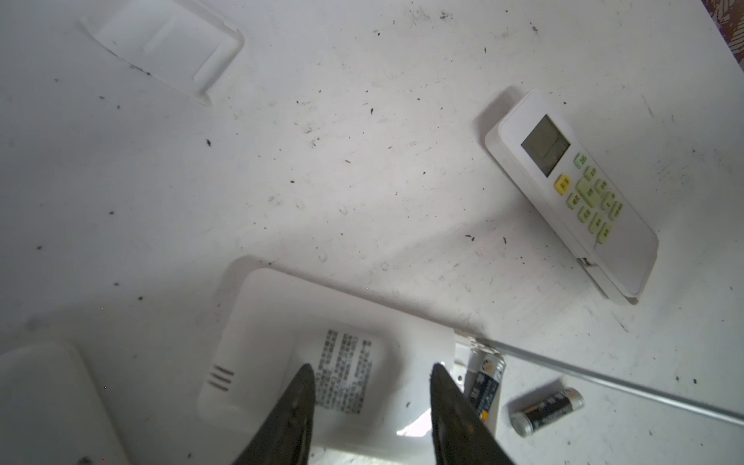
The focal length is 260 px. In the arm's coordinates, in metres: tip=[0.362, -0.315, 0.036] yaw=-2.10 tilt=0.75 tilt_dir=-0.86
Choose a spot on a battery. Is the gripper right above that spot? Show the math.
Battery: at (564, 402)
Where the gripper would land: (360, 370)
Offset right in the picture ~ 0.116 m
Offset up in the picture ~ -0.026 m
Picture right, in the arm's axes = (cos(yaw), sin(yaw)) = (cos(-2.10), sin(-2.10)) = (-0.505, -0.863)
Picture up, in the arm's axes = (-sin(yaw), cos(yaw)) = (0.863, -0.505)
Move = offset right * picture right + offset up * picture up = 0.116 * (-0.505, -0.863) + (-0.026) * (0.863, -0.505) = (-0.081, -0.087) m
New position = tip + move = (0.362, -0.315) + (-0.081, -0.087) = (0.281, -0.402) m
Length of the move = sqrt((-0.081)**2 + (-0.087)**2) = 0.119 m
Lined up (within 0.02 m)? 0.119 >= 0.02, so no
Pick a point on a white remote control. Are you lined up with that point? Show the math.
White remote control: at (533, 144)
Where the gripper would land: (360, 370)
Offset right in the picture ~ 0.108 m
Offset up in the picture ~ 0.109 m
Picture right, in the arm's axes = (cos(yaw), sin(yaw)) = (cos(-2.10), sin(-2.10)) = (-0.505, -0.863)
Picture up, in the arm's axes = (-sin(yaw), cos(yaw)) = (0.863, -0.505)
Move = offset right * picture right + offset up * picture up = 0.108 * (-0.505, -0.863) + 0.109 * (0.863, -0.505) = (0.040, -0.148) m
New position = tip + move = (0.362, -0.315) + (0.040, -0.148) = (0.402, -0.463) m
Length of the move = sqrt(0.040**2 + (-0.148)**2) = 0.153 m
Lined up (within 0.02 m)? 0.153 >= 0.02, so no
